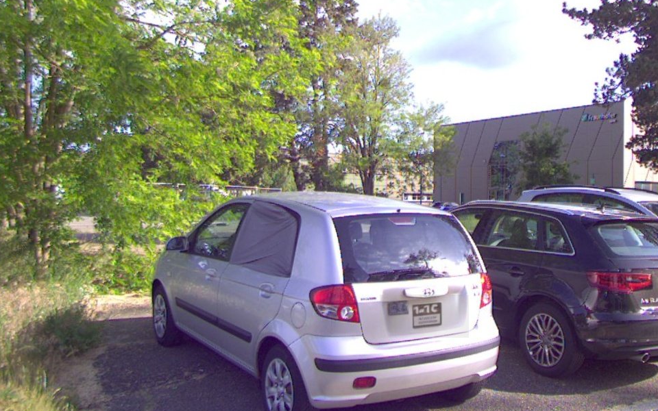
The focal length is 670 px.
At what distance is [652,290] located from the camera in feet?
17.7

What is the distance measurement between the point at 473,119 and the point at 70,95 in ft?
233

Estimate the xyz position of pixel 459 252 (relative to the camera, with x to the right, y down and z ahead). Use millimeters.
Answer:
(946, 323, 4832)

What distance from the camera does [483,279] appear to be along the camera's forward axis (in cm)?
482

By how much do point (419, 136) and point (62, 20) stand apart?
40429 millimetres

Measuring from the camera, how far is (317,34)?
10757mm

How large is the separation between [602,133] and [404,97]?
22.5 m

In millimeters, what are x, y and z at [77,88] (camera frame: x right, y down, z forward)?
(-2474, -1114, 6772)

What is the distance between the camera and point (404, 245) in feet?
18.1

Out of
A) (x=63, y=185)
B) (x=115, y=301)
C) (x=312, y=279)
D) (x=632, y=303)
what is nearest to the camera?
(x=312, y=279)

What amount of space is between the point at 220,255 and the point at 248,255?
368 millimetres

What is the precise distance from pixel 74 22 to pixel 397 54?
40740 millimetres

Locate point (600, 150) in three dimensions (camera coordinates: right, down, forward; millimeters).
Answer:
(24866, -4865, 60318)

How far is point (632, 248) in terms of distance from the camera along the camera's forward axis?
5683mm

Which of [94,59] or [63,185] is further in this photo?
[63,185]

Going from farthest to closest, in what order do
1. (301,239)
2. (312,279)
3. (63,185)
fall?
(63,185)
(301,239)
(312,279)

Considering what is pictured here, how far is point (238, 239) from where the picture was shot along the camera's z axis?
200 inches

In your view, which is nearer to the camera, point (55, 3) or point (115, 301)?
point (55, 3)

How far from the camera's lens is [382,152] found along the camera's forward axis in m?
45.4

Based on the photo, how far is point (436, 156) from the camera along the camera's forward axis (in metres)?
47.2

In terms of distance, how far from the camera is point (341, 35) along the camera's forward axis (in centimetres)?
1081

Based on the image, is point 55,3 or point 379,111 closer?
point 55,3

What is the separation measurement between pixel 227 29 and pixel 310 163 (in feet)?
139
